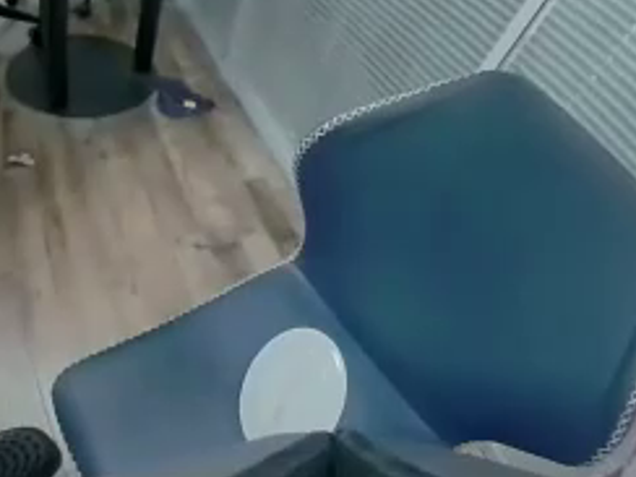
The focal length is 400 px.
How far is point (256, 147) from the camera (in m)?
1.537
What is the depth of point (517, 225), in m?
0.405
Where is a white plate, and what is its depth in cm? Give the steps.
Pixel: (293, 381)
Edge pixels: (243, 384), (345, 384)
Size in pixels = 345 − 243 = 102 px
True size ≈ 13.3 cm
Distance from the camera = focal length × true size / size in pixels = 400 × 13.3 / 102 = 52.2 cm
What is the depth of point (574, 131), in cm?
37.2
